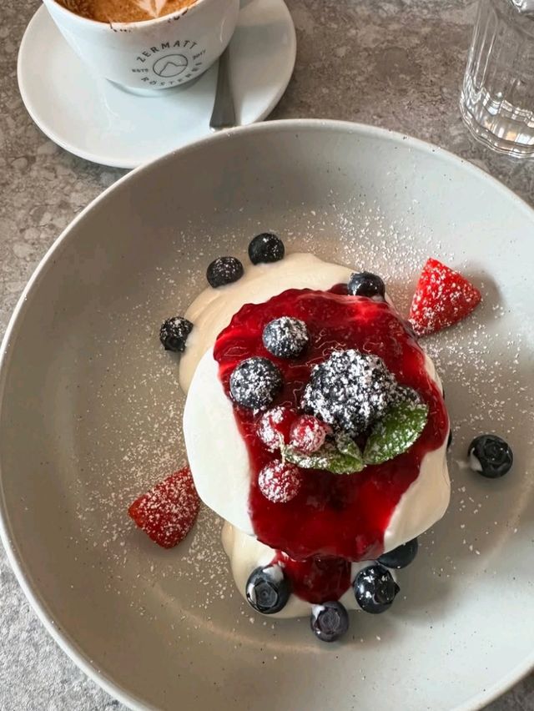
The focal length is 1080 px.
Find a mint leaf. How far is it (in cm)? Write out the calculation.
Position in the image: (326, 459)
Opposite edges: (282, 456), (363, 462)
Apparent size = √((363 - 282)² + (462 - 456)²) = 81 px
True size ≈ 3.0 cm
Depth = focal length · true size / apparent size = 1080 · 3.0 / 81 = 40.0 cm
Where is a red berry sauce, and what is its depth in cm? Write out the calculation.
Position in the image: (321, 492)
Opposite edges: (329, 292), (331, 597)
Apparent size = √((331 - 329)² + (597 - 292)²) = 305 px
True size ≈ 12.1 cm
Depth = focal length · true size / apparent size = 1080 · 12.1 / 305 = 42.8 cm
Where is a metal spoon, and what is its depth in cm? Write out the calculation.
Position in the image: (223, 97)
Opposite edges: (222, 128), (229, 45)
Apparent size = √((229 - 222)² + (128 - 45)²) = 83 px
True size ≈ 3.9 cm
Depth = focal length · true size / apparent size = 1080 · 3.9 / 83 = 50.7 cm
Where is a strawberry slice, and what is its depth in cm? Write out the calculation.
Position in the image: (168, 509)
Opposite edges: (150, 537), (190, 471)
Apparent size = √((190 - 150)² + (537 - 471)²) = 77 px
True size ≈ 3.3 cm
Depth = focal length · true size / apparent size = 1080 · 3.3 / 77 = 46.3 cm
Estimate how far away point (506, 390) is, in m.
0.469
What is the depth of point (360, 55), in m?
0.549
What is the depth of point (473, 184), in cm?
47.1
